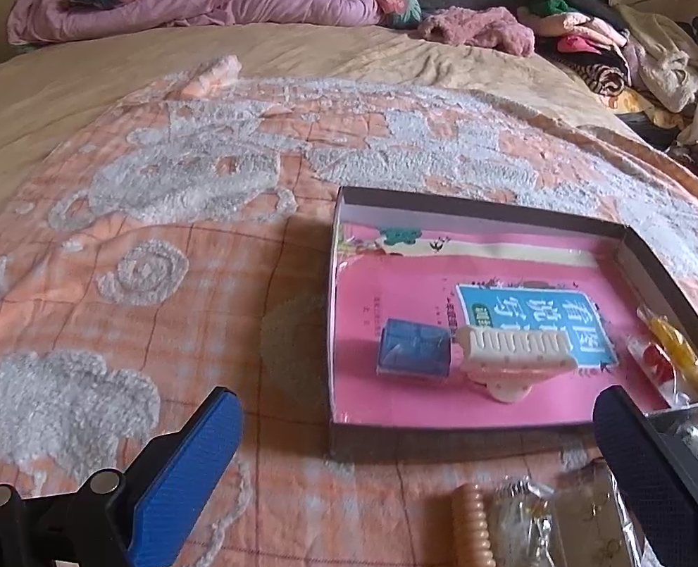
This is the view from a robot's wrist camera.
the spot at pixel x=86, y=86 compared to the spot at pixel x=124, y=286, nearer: the spot at pixel x=124, y=286
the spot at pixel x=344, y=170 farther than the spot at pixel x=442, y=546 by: 0.262m
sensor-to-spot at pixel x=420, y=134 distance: 0.579m
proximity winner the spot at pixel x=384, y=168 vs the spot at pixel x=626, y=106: the spot at pixel x=384, y=168
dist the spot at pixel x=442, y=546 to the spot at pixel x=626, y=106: 1.767m
